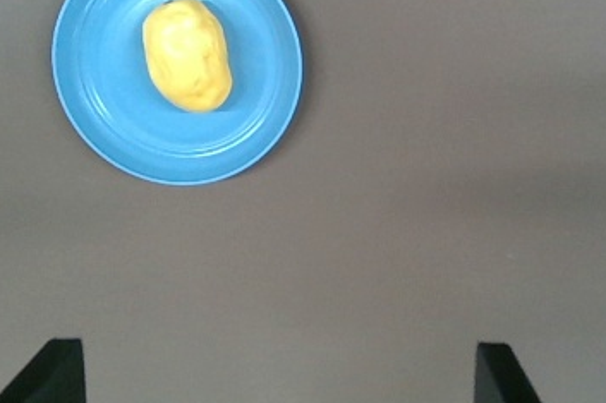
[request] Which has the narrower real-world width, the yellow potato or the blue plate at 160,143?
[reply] The yellow potato.
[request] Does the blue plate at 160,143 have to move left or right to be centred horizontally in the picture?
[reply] Right.
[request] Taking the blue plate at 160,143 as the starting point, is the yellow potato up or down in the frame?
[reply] Up.
